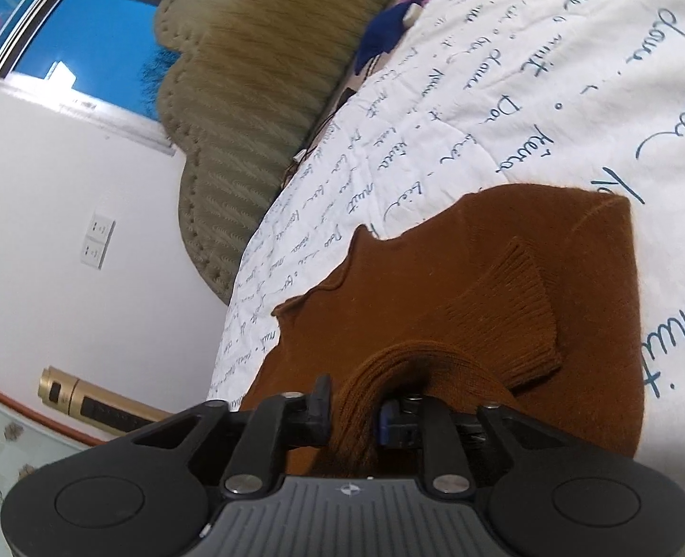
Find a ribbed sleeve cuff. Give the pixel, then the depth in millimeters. (519, 322), 127 millimetres
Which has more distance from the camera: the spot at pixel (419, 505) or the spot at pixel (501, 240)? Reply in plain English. That's the spot at pixel (501, 240).
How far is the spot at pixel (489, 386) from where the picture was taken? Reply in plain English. The camera is 105 millimetres from the spot at pixel (489, 386).
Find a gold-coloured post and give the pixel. (102, 403)
